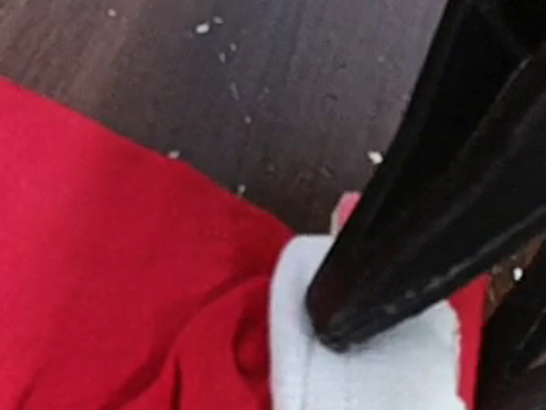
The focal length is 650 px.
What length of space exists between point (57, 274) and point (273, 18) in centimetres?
8.5

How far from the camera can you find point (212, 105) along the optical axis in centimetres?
13.8

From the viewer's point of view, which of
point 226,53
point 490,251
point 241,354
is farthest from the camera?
point 226,53

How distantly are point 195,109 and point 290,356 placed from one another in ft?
0.20

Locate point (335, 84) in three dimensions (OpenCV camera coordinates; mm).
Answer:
(15, -29, 154)

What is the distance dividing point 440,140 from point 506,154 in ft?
0.10

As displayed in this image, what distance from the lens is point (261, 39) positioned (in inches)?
5.97

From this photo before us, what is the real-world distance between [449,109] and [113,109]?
6.6 cm

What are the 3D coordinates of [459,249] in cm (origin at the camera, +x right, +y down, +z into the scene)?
(2.3, 0.6, 8.0)

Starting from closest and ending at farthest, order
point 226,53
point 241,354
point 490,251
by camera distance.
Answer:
point 490,251 < point 241,354 < point 226,53

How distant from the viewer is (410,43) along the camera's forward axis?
0.17m

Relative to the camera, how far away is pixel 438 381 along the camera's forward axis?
88mm

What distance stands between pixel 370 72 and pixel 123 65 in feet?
0.20

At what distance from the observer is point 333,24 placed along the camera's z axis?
16.3 centimetres

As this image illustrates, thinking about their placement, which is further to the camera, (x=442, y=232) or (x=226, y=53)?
(x=226, y=53)

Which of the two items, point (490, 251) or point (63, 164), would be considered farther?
point (63, 164)

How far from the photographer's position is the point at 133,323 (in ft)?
0.34

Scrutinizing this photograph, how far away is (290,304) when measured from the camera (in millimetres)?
101

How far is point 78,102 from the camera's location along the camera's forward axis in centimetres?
12.6

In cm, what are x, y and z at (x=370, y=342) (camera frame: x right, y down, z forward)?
(1.4, 2.0, 9.2)

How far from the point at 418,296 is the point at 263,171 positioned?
0.190ft

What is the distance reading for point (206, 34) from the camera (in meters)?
0.15

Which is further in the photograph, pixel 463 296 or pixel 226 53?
pixel 226 53
